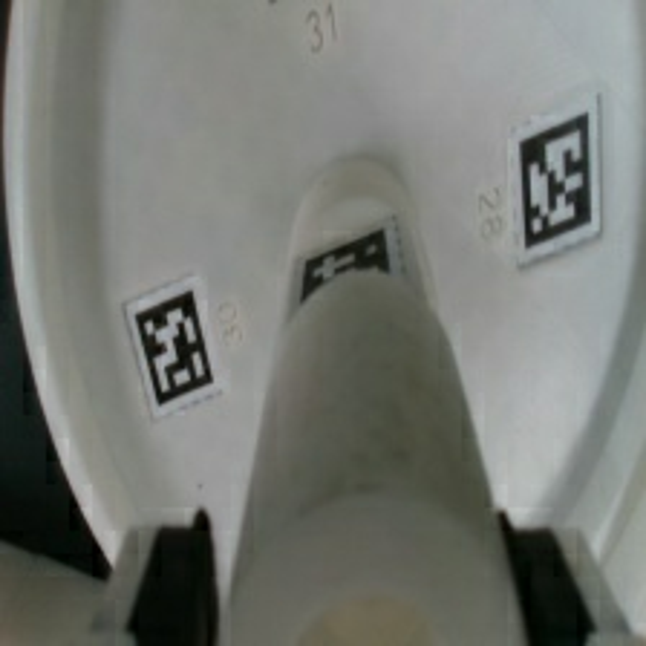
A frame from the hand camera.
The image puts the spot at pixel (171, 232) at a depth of 6 in.
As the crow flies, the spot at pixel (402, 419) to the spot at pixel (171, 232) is 4 in.
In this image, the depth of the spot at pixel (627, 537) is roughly 6 in.
